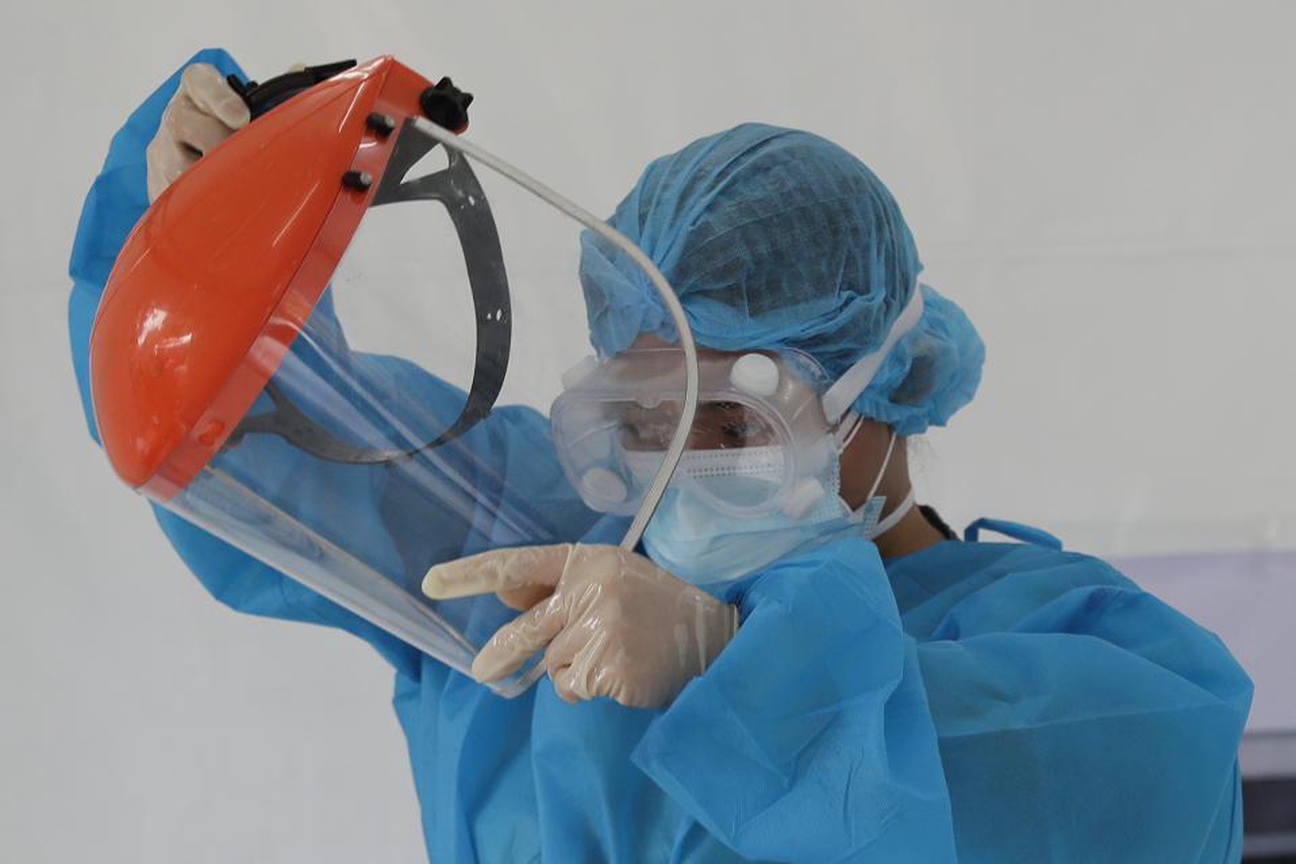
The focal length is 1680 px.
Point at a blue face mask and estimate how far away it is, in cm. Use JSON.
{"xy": [752, 537], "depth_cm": 100.3}
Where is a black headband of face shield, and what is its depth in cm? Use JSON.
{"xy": [479, 280], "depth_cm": 85.2}
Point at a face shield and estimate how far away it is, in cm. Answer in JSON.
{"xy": [350, 356], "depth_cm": 81.0}
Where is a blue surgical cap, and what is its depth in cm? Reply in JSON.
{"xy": [783, 269], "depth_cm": 100.2}
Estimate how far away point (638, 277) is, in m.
0.864
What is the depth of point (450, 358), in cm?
84.3
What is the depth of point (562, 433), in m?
0.890
